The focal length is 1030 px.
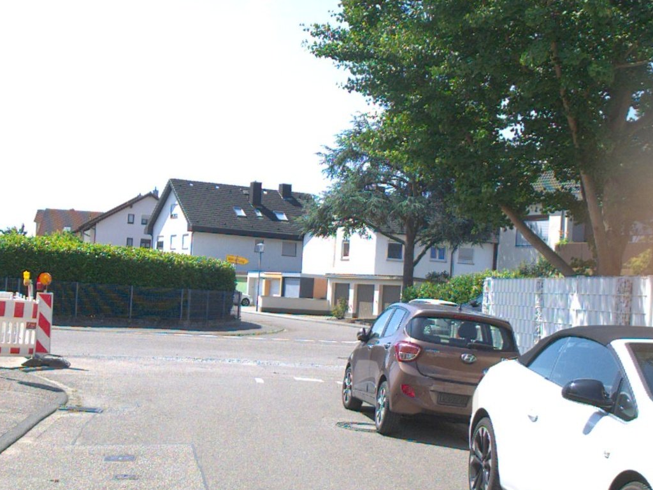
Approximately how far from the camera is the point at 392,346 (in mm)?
12397

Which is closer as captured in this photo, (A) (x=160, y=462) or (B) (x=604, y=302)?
(A) (x=160, y=462)

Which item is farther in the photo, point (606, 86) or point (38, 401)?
point (606, 86)

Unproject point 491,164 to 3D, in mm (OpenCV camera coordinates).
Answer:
(2801, -1295, 17982)

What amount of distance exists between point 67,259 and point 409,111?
1815cm

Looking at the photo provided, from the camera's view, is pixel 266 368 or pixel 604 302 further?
pixel 266 368

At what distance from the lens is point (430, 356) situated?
1173 cm

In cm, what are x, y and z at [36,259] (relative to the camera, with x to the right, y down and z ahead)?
(-908, 42, 3162)

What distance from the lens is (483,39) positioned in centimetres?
1463

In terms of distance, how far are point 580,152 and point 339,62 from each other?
436 centimetres

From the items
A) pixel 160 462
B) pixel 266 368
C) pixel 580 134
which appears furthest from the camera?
pixel 266 368

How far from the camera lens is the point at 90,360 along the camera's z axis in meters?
18.8

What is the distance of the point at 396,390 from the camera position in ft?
38.0

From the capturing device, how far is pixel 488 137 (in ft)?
56.8

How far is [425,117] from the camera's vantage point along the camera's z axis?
17368 mm

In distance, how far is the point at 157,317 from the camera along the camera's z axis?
35.0 meters

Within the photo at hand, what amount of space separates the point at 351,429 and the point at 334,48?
7642 mm

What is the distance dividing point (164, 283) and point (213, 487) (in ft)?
91.9

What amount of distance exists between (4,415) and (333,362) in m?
12.5

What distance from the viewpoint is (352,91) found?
1789 centimetres

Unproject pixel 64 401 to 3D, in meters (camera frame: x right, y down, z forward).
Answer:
(-3.45, 1.96, 13.23)

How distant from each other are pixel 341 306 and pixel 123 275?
26.3m

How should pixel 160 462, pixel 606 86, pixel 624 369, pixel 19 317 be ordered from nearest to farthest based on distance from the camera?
pixel 624 369
pixel 160 462
pixel 606 86
pixel 19 317
